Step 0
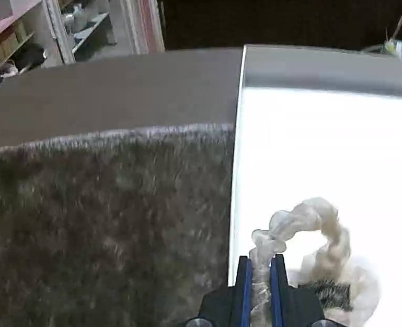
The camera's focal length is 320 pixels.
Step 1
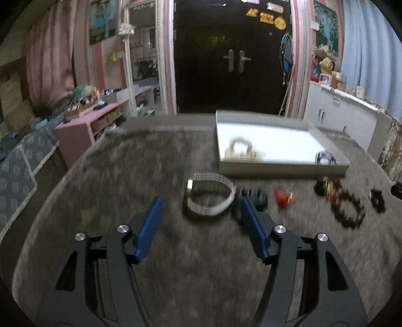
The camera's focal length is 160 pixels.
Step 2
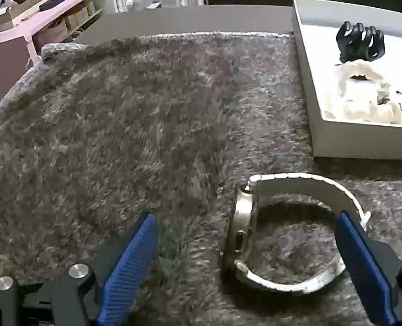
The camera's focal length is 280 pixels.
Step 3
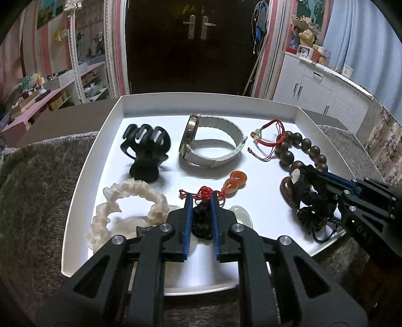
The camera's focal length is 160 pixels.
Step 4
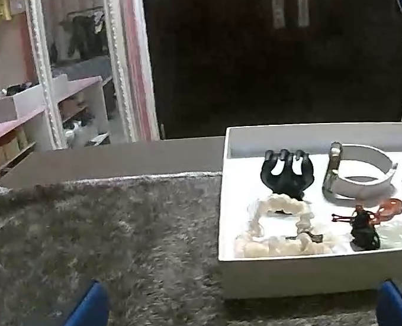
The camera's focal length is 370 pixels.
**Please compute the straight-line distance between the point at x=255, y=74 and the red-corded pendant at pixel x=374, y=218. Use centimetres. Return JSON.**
{"answer_cm": 165.5}

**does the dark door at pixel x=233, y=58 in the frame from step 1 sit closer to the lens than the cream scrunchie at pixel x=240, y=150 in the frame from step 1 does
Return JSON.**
{"answer": false}

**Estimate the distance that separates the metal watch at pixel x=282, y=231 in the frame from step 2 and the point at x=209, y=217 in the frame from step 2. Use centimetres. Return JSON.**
{"answer_cm": 4.2}

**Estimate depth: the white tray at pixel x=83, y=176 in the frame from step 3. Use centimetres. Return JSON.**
{"answer_cm": 10.7}

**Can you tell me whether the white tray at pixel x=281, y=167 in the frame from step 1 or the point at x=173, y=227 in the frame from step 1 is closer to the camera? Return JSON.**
{"answer": "point at x=173, y=227 in the frame from step 1"}

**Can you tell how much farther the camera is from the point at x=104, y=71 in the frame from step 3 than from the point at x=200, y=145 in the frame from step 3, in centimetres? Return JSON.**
{"answer_cm": 133.5}

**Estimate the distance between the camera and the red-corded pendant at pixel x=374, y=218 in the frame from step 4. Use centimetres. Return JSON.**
{"answer_cm": 27.1}

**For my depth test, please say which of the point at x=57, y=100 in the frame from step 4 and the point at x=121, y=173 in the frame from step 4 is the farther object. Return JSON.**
{"answer": "point at x=57, y=100 in the frame from step 4"}

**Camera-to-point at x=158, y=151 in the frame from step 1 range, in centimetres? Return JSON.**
{"answer_cm": 34.6}

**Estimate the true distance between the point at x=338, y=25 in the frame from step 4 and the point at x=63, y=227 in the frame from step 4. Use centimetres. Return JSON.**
{"answer_cm": 177.2}

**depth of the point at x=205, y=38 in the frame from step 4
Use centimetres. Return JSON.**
{"answer_cm": 179.8}

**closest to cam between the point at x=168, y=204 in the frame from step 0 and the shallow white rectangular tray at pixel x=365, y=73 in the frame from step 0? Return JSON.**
{"answer": "point at x=168, y=204 in the frame from step 0"}

